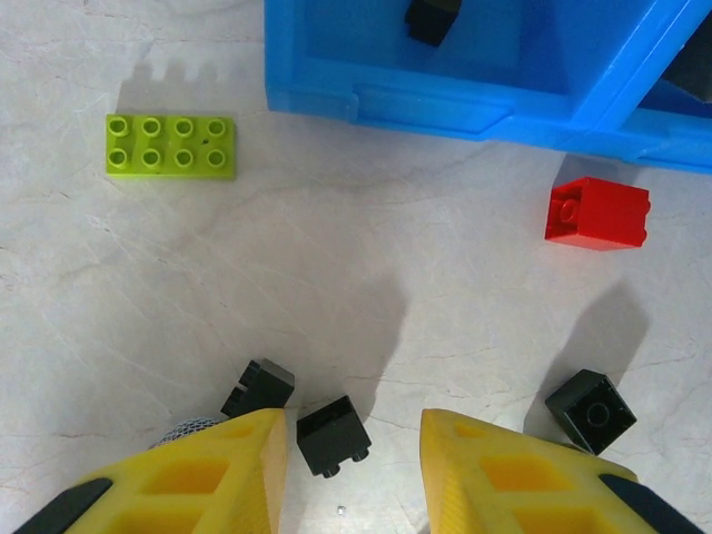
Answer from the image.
Q: What distance separates the small red cube-like brick from the camera?
(A) 14.7 centimetres
(B) 22.8 centimetres
A: (B)
Q: What's the sideways correction so the jaws line up with the small red cube-like brick?
(A) left: 13.0 centimetres
(B) right: 13.0 centimetres
A: (B)
